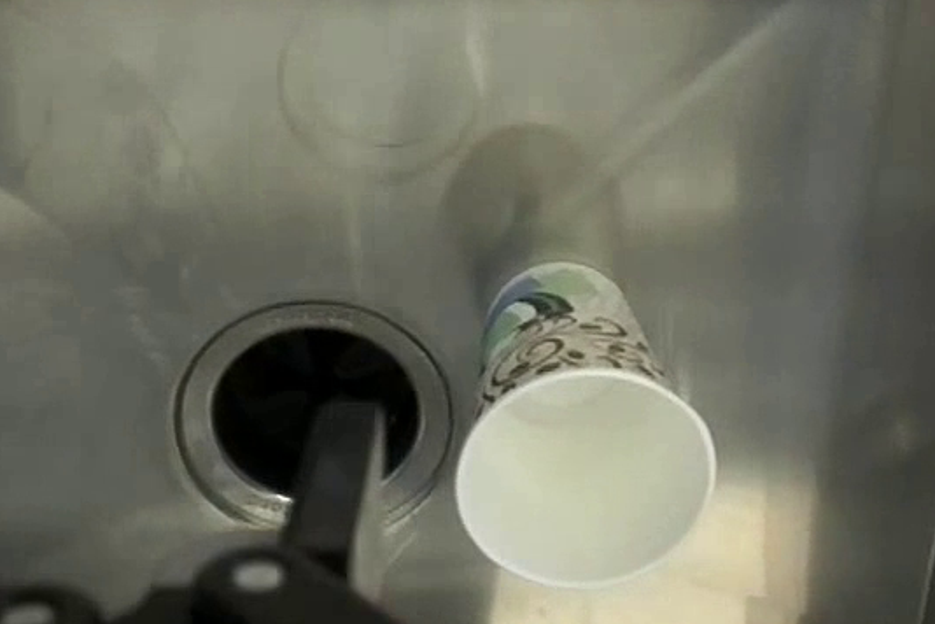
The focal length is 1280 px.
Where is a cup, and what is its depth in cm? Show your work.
Pixel: (587, 488)
Edge pixels: (480, 407), (715, 456)
Size in the image = sqrt((715 - 480)^2 + (456 - 407)^2) = 240 px
Physical size: about 8.1 cm
Depth = focal length * physical size / size in the image = 1280 * 8.1 / 240 = 43.2 cm
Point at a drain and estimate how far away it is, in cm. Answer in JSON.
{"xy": [298, 365], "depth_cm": 56.0}
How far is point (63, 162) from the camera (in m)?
0.486
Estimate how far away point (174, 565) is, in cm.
57.5
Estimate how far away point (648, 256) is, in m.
0.519
